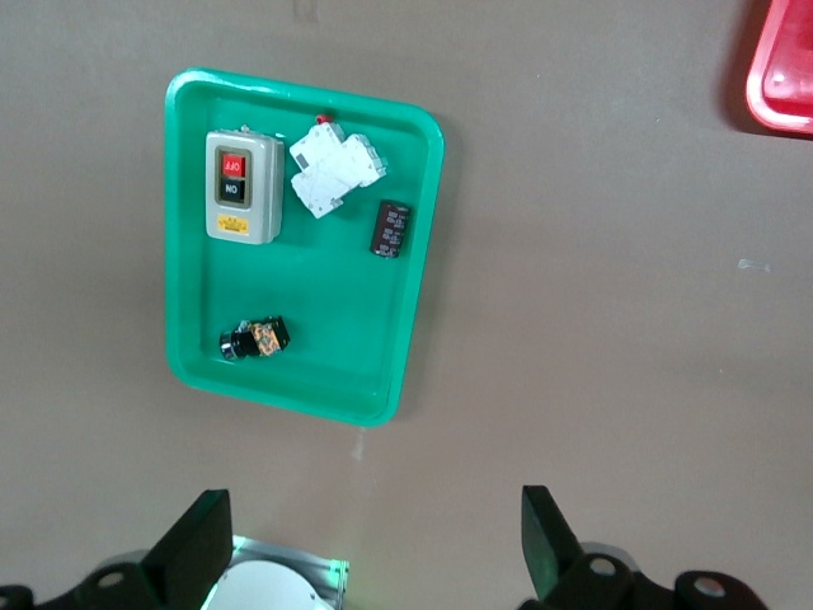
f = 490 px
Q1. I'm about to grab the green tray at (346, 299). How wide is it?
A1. Around 260 millimeters

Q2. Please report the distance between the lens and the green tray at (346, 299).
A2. Around 523 millimeters

